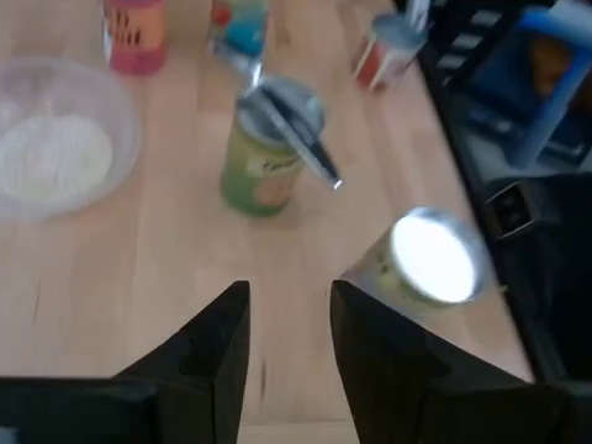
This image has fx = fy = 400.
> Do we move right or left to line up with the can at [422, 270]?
I'd say right.
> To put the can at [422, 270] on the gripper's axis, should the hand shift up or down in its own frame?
In the gripper's own frame, the vertical direction toward the can at [422, 270] is down.
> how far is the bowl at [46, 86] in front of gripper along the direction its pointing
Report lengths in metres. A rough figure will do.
Looks like 0.27 metres.
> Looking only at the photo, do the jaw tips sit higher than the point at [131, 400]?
Yes.
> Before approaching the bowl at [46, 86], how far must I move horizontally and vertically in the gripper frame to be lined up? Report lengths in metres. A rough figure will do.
Move the gripper 0.19 metres left and 0.05 metres up.
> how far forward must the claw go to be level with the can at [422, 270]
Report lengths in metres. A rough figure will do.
Around 0.13 metres to go.
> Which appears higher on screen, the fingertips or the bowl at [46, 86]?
In the picture, the bowl at [46, 86] appears higher than the fingertips.
